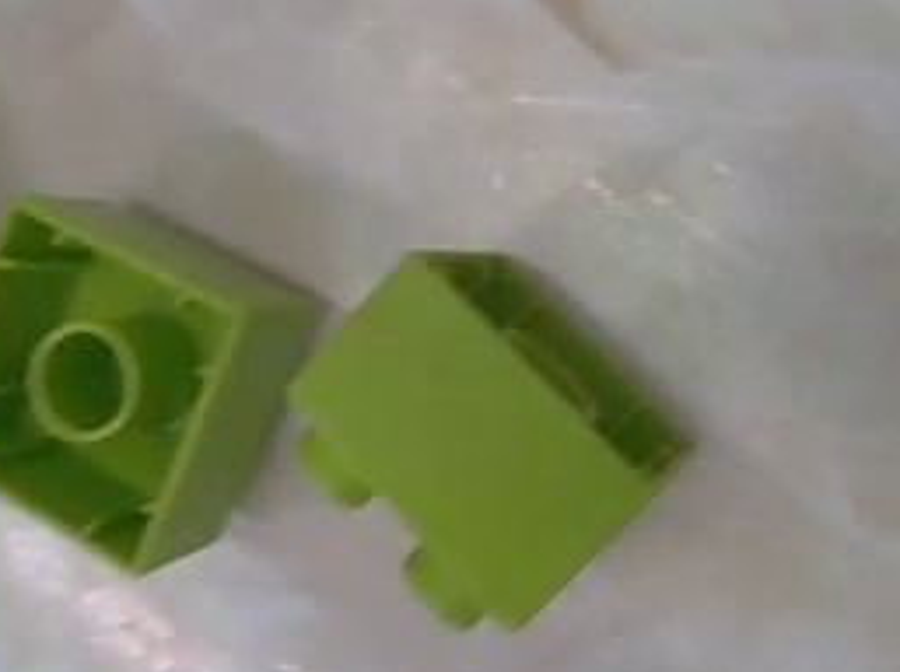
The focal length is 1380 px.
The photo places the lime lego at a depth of 12.6 cm.
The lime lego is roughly 3.1 cm across.
